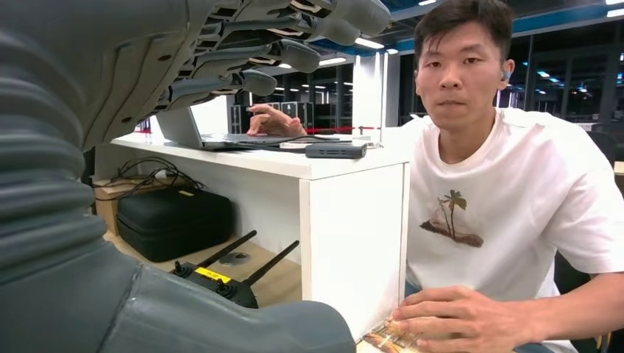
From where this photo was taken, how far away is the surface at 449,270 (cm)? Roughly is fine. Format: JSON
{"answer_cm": 72}
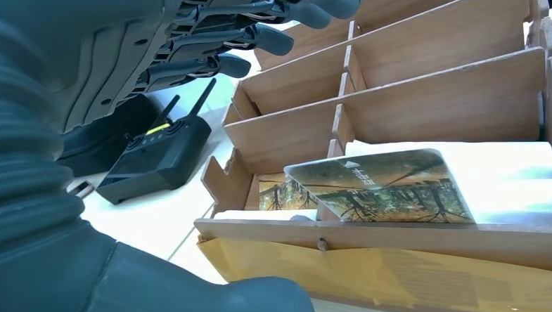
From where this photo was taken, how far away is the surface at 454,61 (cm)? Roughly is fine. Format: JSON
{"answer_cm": 19}
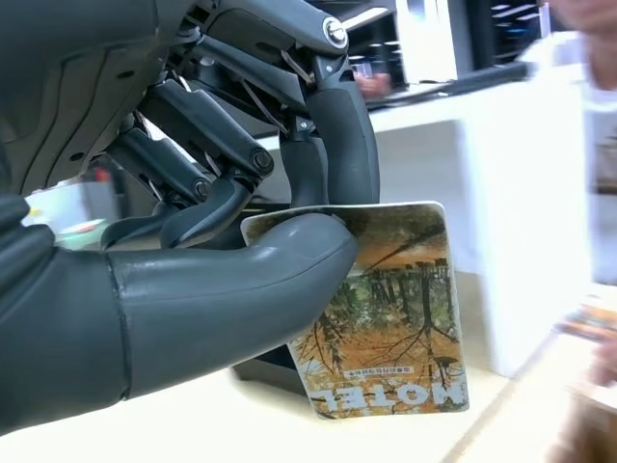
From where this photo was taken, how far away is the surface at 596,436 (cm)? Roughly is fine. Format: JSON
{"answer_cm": 17}
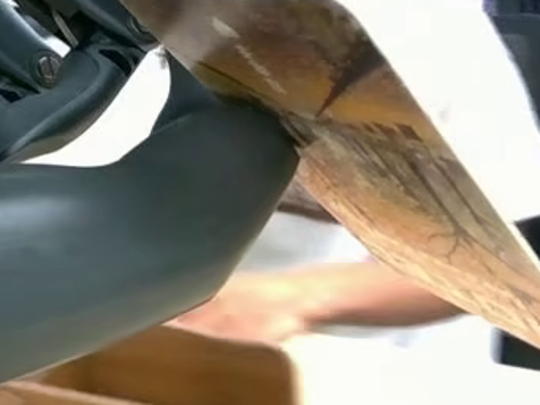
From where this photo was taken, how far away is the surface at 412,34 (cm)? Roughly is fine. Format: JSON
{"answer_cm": 76}
